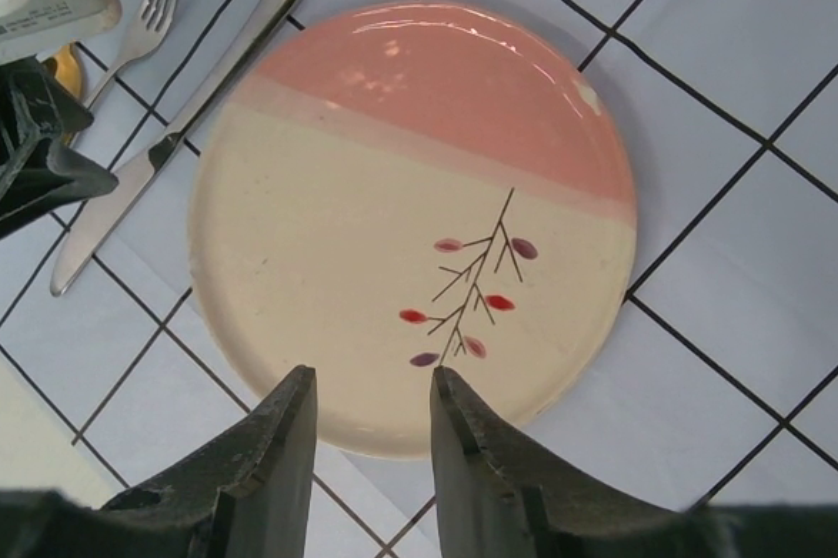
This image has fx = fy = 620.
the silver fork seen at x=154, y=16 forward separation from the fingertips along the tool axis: 9.7 inches
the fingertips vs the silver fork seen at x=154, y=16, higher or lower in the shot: Lower
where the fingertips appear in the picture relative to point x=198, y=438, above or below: Above
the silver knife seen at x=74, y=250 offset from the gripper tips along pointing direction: 6.3 inches
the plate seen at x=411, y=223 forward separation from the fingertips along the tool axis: 5.1 inches
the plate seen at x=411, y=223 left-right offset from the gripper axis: 0.6 inches to the right
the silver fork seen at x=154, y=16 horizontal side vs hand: Left
